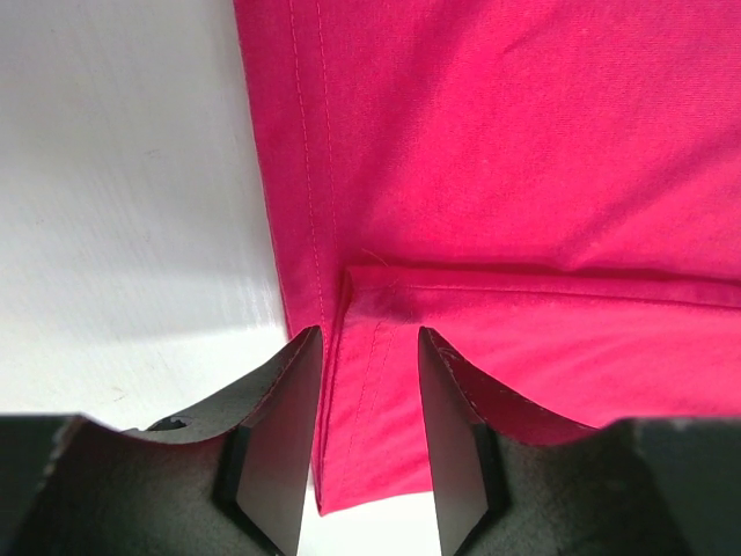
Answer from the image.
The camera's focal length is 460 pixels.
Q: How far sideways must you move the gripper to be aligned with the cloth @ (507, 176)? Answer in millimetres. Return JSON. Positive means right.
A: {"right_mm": 44}
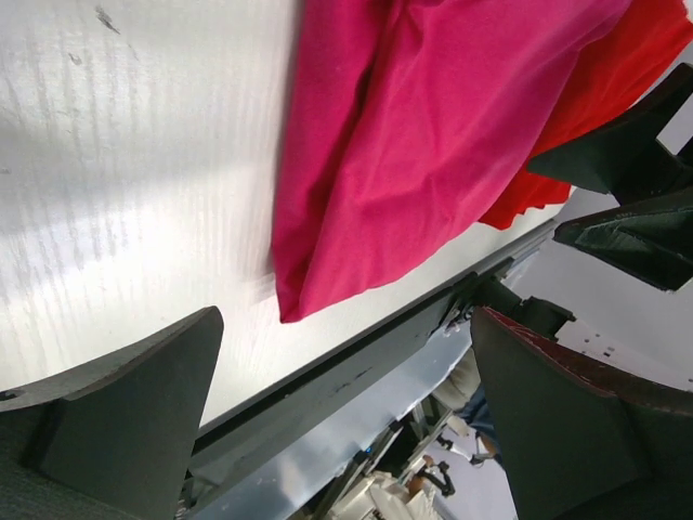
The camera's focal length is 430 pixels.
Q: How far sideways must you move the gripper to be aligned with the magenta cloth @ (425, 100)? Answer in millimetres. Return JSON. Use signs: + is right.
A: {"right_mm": 38}
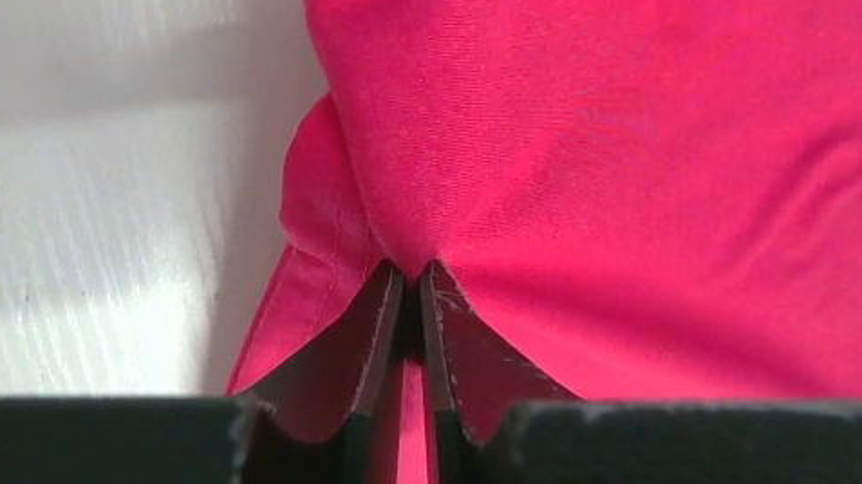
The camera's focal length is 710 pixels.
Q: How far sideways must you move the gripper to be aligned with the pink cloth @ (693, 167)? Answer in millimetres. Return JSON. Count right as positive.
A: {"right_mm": 92}
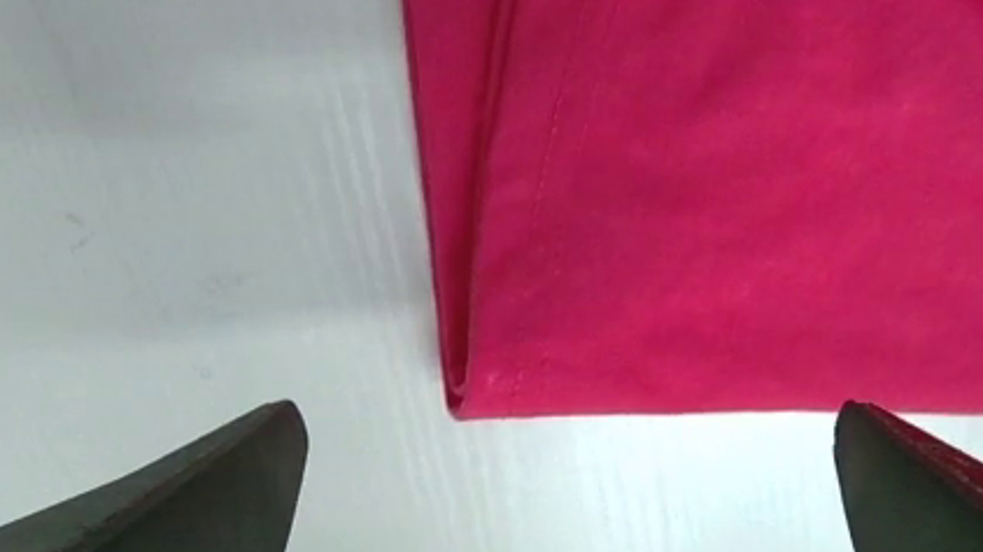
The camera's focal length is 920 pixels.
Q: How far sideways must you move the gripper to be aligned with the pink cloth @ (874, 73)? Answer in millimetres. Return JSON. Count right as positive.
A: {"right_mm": 63}
